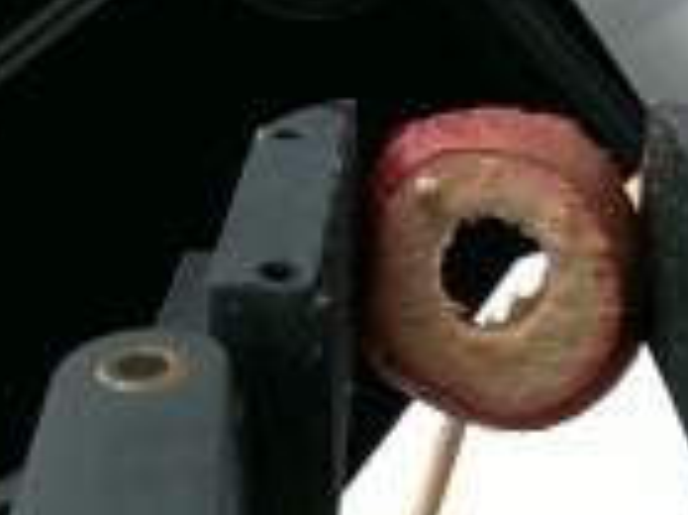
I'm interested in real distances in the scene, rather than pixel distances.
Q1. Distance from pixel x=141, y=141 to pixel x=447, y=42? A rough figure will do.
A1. ~0.5 m

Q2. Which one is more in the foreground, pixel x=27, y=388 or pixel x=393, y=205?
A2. It looks like pixel x=393, y=205 is nearer.

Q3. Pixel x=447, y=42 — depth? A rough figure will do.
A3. About 1.6 m.

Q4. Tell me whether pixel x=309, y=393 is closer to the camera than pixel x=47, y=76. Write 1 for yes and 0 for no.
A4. 1

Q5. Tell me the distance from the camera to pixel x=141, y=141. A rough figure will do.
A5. That's 1.4 m.

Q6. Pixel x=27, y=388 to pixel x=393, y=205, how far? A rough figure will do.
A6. It's about 1.2 m.

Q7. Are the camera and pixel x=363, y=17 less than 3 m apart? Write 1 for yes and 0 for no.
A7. 1

